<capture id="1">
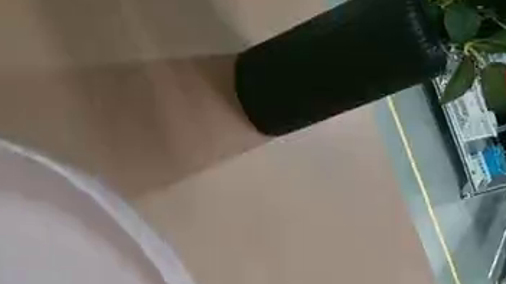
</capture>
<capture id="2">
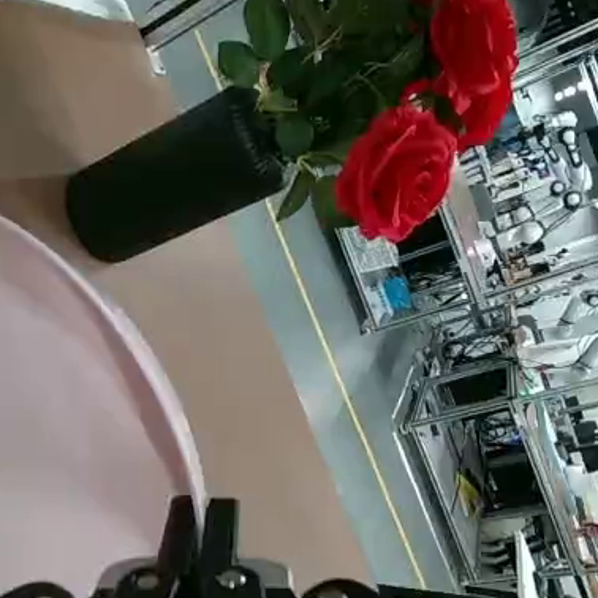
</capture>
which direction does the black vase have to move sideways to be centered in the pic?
right
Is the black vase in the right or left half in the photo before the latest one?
right
